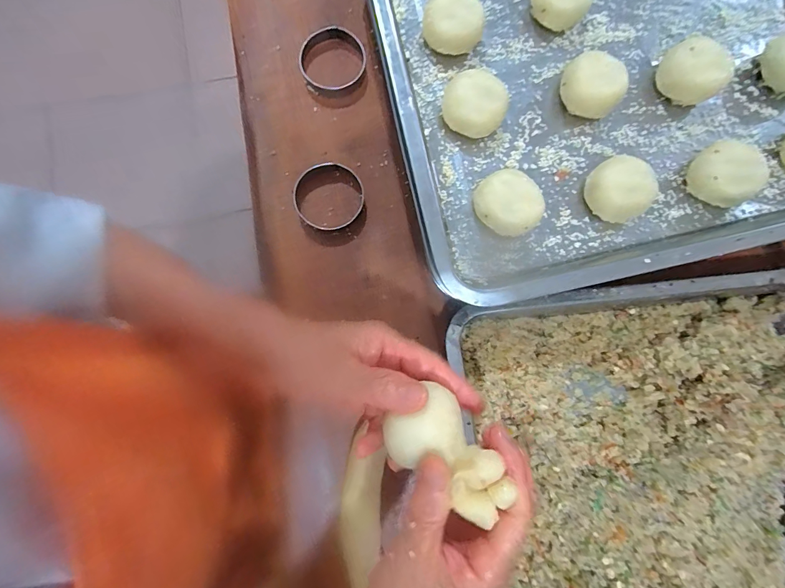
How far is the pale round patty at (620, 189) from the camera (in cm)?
30.8
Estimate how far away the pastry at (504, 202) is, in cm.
30.2
